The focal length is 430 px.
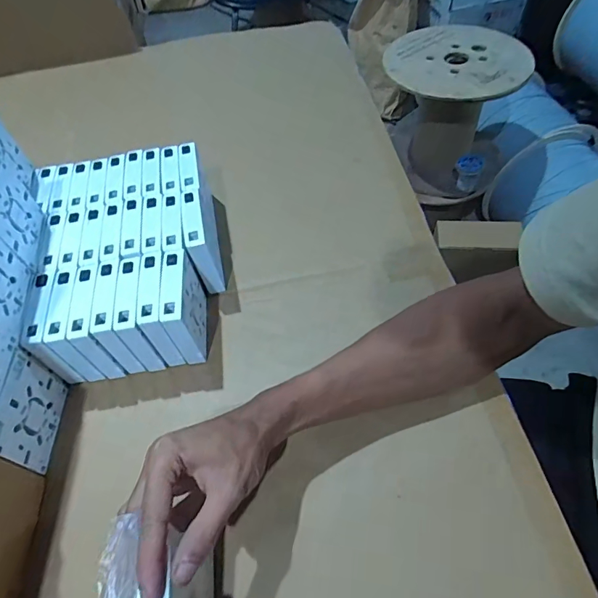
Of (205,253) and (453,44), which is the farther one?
(453,44)

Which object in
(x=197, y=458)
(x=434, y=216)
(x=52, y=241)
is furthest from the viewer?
(x=434, y=216)

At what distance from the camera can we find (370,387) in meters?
0.365

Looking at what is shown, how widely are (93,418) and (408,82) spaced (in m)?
0.961

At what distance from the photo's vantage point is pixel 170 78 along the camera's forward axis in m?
0.882

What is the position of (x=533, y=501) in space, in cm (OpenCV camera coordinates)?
(19.2, 16.5, 35.3)

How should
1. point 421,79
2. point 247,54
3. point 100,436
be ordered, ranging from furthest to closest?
point 421,79
point 247,54
point 100,436

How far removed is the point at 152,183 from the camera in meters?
0.497

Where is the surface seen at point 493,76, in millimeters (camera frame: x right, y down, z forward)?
(439, -502, 976)

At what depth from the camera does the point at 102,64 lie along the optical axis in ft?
2.775

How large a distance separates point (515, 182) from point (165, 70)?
3.289ft

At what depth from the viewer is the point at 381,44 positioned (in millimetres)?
1689

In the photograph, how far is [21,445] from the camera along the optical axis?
1.234 ft

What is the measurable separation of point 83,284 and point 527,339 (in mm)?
417

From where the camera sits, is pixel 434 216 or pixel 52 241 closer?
pixel 52 241

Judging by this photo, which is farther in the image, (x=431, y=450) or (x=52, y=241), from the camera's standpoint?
(x=52, y=241)

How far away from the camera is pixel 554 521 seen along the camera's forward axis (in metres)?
0.346

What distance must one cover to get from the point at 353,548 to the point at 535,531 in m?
0.145

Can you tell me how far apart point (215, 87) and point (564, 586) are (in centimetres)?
95.4

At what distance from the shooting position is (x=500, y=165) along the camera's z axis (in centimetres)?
119.7

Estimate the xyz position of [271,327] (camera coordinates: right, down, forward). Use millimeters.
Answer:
(-30, 31, 472)

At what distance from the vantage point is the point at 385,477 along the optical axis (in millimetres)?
371

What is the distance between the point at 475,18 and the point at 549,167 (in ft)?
2.660
